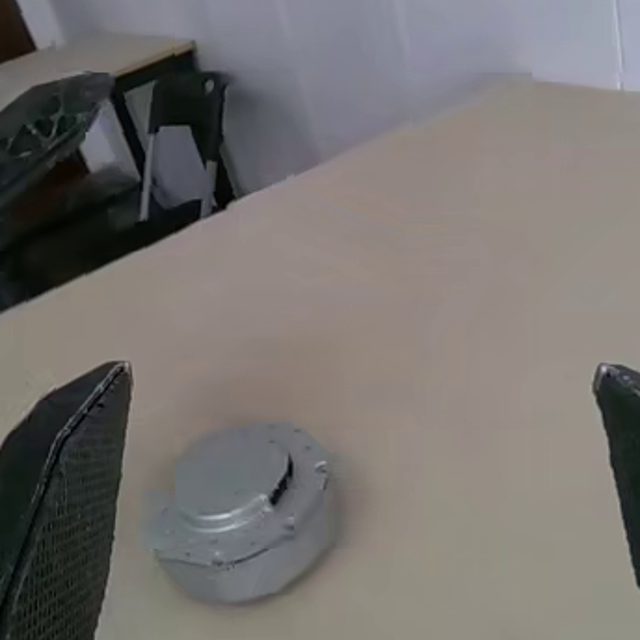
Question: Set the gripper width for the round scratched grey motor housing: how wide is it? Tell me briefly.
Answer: The real width of the round scratched grey motor housing is roughly 8.2 cm.

